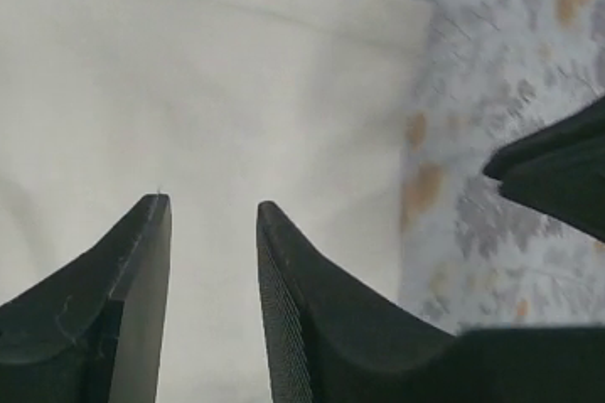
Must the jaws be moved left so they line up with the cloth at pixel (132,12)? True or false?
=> True
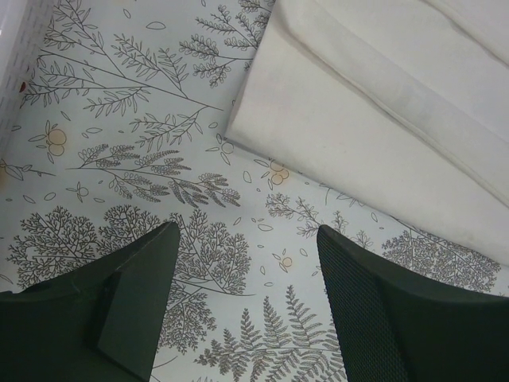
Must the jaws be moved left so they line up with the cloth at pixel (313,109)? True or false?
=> False
